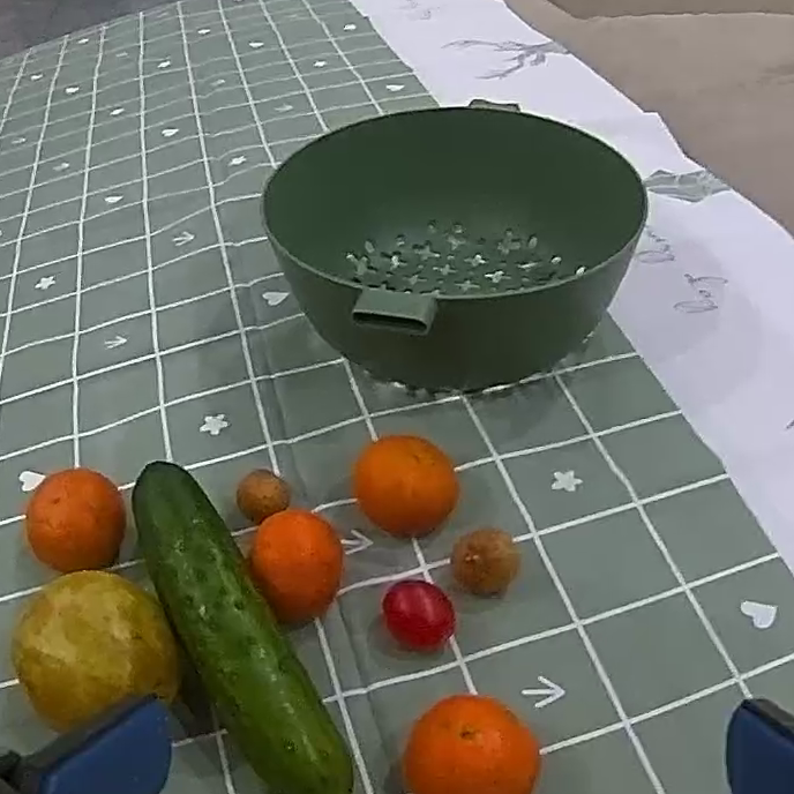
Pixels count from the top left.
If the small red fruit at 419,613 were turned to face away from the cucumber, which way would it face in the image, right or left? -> Right
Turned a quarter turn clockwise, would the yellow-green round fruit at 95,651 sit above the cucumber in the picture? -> Yes
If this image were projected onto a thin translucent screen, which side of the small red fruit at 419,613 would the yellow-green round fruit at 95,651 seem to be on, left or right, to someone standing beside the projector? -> Left
